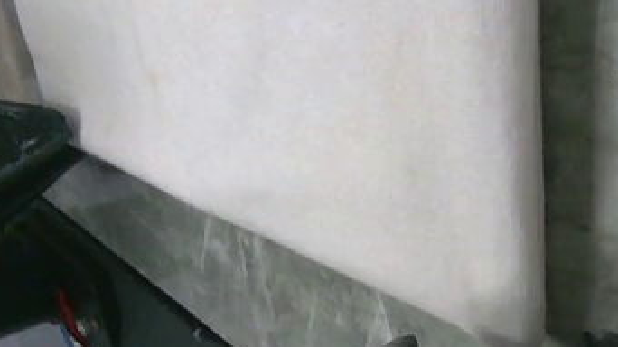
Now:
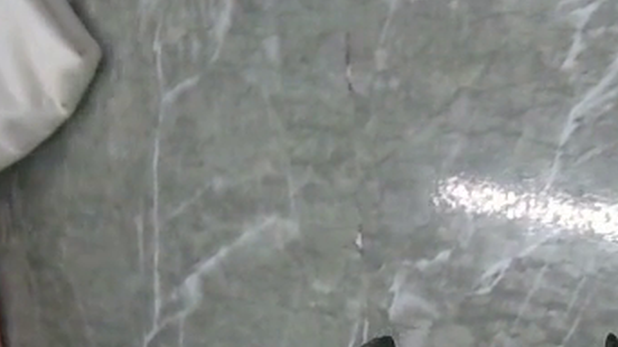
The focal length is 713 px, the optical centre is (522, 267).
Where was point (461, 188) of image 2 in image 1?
out of view
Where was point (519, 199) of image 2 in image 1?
out of view
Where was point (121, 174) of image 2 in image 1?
out of view
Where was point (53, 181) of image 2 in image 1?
out of view
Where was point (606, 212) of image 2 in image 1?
out of view
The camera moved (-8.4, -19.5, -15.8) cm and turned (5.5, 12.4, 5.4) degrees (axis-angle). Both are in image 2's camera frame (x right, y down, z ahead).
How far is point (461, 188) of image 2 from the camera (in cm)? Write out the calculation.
In image 1: out of view, so can't triangulate
Depth by eye ≈ 25.6 cm
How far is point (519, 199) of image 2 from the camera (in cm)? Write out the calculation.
In image 1: out of view, so can't triangulate
Depth by eye ≈ 24.5 cm
